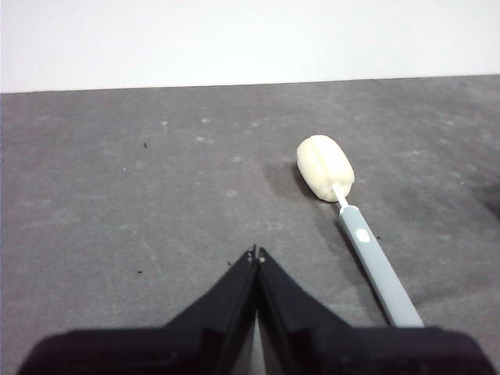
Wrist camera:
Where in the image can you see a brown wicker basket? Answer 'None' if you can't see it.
None
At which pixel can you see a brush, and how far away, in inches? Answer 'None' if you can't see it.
(351, 226), 12.9 in
